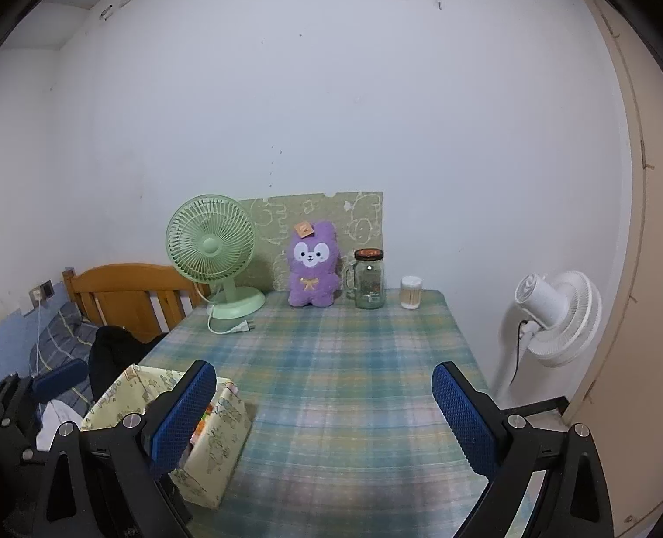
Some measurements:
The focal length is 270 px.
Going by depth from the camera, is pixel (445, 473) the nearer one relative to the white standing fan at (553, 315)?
Yep.
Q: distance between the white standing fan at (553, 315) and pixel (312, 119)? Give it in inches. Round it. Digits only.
33
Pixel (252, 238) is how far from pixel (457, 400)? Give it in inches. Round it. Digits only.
23
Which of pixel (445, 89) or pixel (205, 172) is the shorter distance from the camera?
pixel (445, 89)
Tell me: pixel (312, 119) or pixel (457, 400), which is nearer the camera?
pixel (457, 400)
